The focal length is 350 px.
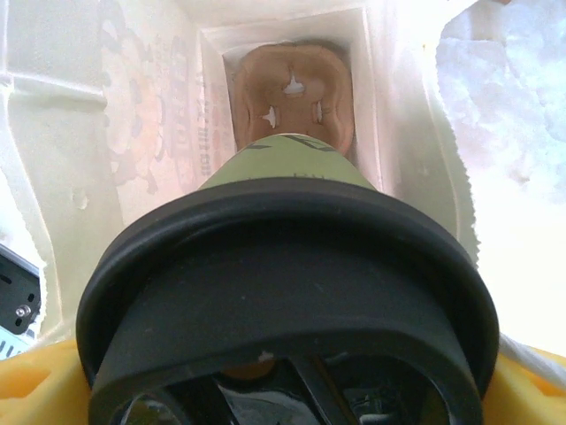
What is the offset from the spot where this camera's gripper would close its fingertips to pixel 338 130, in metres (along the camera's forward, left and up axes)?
(0.215, -0.048, 0.111)

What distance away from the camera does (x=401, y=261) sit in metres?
0.06

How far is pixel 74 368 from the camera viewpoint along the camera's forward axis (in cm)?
8.0

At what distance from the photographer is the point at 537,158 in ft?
1.09

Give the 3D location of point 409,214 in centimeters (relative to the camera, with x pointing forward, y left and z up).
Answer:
(6.1, -2.2, 0.0)

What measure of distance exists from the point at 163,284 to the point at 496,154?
0.36 meters

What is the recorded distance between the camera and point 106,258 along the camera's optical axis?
6.3 cm

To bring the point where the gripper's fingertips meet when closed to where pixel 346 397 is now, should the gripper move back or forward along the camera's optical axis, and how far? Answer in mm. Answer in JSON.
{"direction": "back", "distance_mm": 22}

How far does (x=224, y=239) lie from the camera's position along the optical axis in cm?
6.3

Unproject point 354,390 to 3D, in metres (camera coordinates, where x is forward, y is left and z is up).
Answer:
(0.070, -0.014, -0.035)

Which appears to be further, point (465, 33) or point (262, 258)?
point (465, 33)

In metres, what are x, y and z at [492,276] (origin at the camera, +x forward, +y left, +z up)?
(0.351, -0.213, -0.061)

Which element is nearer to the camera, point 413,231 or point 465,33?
point 413,231

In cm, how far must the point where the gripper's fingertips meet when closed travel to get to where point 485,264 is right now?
32.8

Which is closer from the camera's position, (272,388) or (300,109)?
(272,388)

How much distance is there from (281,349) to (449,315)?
41 mm

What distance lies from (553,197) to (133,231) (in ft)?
1.31

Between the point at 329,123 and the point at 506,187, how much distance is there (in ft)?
0.61

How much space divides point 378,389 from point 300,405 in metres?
0.02

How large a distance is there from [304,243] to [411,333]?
0.072 feet

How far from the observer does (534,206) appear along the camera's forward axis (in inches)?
13.32

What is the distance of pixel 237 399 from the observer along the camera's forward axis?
0.239 feet

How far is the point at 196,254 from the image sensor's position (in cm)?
6.3

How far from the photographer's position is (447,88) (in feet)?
1.08

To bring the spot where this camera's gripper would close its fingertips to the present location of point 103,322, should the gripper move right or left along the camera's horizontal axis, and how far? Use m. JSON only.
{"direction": "left", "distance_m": 0.037}
